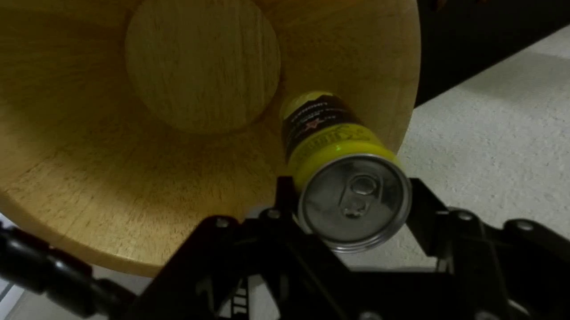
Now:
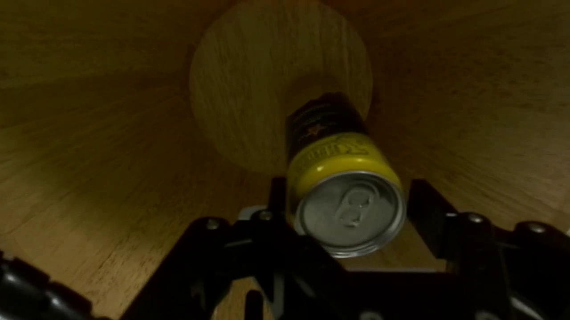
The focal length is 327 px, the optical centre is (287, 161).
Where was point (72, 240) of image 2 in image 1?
[4, 143]
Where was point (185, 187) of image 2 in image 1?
[112, 129]
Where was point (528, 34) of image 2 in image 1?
[364, 26]
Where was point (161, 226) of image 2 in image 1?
[86, 155]
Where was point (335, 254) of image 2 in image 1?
moved
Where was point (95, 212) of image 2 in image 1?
[27, 127]
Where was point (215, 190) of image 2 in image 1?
[140, 138]
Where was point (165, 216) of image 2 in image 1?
[91, 147]
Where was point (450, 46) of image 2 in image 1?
[326, 35]
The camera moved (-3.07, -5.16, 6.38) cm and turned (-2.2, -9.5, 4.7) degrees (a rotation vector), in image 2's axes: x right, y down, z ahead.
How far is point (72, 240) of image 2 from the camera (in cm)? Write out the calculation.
Match in image 1: (4, 143)
Lens distortion: small
With the camera's turn undone = (4, 143) rotated by (2.2, 9.5, -4.7) degrees = (86, 152)
Parallax in y = 152 − 240 = -88 px
Pixels from centre = 152 − 161 = -9 px
Depth = (focal length × move down − pixels from centre × move ahead) ÷ parallax = (327 × (-5.16) − (-9) × 6.38) ÷ (-88) = (-1687.32 − (-57.42)) ÷ (-88) = -1629.9 ÷ (-88) = 18.5 cm
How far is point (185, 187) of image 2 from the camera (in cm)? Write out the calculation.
Match in image 1: (112, 129)
Lens distortion: small
With the camera's turn undone = (112, 129) rotated by (2.2, 9.5, -4.7) degrees = (174, 130)
Parallax in y = 130 − 187 = -57 px
Pixels from centre = 130 − 161 = -31 px
Depth = (focal length × move down − pixels from centre × move ahead) ÷ parallax = (327 × (-5.16) − (-31) × 6.38) ÷ (-57) = (-1687.32 − (-197.78)) ÷ (-57) = -1489.54 ÷ (-57) = 26.1 cm
